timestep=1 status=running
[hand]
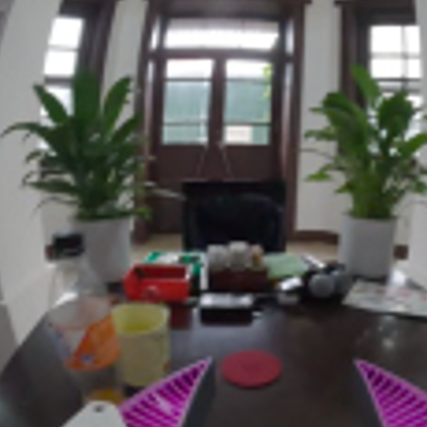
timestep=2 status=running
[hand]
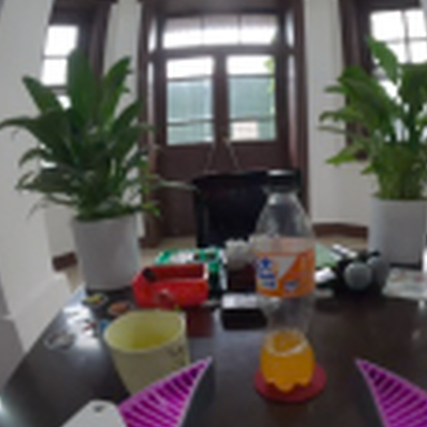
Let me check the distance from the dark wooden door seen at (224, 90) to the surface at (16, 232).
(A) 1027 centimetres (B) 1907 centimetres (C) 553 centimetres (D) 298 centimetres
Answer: D
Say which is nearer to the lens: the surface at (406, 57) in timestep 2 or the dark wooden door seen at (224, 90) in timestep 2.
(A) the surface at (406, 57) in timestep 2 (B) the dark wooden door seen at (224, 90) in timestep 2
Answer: A
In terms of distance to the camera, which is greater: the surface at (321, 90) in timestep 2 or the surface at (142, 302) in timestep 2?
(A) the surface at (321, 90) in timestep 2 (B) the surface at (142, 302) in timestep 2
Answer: A
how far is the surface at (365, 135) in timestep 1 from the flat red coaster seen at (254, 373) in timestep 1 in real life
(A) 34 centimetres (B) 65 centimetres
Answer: B
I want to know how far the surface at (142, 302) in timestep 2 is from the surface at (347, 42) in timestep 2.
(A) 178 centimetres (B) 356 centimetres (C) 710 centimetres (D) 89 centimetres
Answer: B
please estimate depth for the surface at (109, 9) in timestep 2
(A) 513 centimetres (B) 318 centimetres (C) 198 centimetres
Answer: B
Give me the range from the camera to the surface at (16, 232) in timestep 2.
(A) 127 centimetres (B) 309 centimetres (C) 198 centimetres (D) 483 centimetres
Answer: A
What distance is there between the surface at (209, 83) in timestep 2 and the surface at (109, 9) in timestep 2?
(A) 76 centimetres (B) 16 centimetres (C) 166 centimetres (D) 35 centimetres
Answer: C
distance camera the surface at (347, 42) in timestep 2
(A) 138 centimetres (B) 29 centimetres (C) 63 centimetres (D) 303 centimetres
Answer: D
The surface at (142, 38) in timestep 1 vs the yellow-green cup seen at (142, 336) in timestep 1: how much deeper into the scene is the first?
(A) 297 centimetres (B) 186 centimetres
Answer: A
